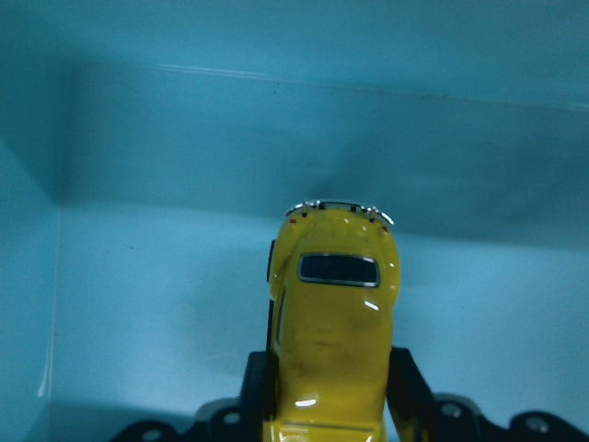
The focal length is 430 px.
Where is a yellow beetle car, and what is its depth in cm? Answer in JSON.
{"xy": [334, 267], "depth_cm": 14.1}
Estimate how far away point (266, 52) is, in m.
0.164
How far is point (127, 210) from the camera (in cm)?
19.9
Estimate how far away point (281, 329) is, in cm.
14.2
